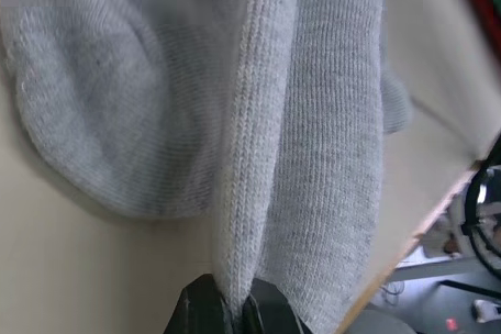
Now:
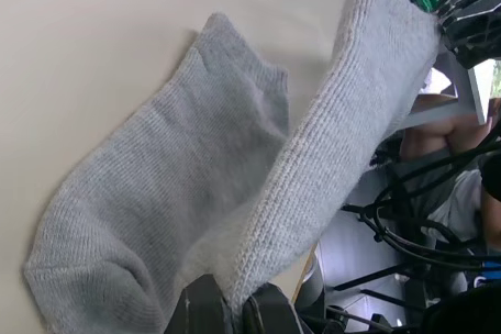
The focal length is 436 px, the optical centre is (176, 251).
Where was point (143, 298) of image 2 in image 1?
[152, 49]
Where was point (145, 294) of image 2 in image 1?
[156, 50]
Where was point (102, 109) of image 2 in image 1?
out of view
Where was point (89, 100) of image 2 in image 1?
out of view
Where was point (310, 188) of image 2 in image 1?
moved
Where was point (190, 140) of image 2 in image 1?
out of view
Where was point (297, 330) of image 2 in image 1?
on the gripper
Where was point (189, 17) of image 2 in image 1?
out of view
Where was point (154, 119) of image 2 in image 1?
out of view
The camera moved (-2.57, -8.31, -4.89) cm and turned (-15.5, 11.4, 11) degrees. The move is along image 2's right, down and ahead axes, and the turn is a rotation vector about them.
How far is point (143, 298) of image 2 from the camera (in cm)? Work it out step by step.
Same point in image 1: (152, 49)
Lens distortion: small
With the camera's turn undone = (152, 49) rotated by (15.5, -11.4, -11) degrees = (-12, -113)
Parallax in y = -113 - 298 = -411 px
Pixels from centre = -113 - 251 = -364 px
Depth = (focal length * move down - pixels from centre * move ahead) / parallax = (436 * (-8.31) - (-364) * (-4.89)) / (-411) = (-3623.16 - 1779.96) / (-411) = -5403.12 / (-411) = 13.1 cm
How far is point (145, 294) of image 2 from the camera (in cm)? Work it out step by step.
Same point in image 1: (156, 50)
Lens distortion: small
With the camera's turn undone = (156, 50) rotated by (15.5, -11.4, -11) degrees = (-7, -112)
Parallax in y = -112 - 294 = -406 px
Pixels from centre = -112 - 251 = -363 px
Depth = (focal length * move down - pixels from centre * move ahead) / parallax = (436 * (-8.31) - (-363) * (-4.89)) / (-406) = (-3623.16 - 1775.07) / (-406) = -5398.23 / (-406) = 13.3 cm
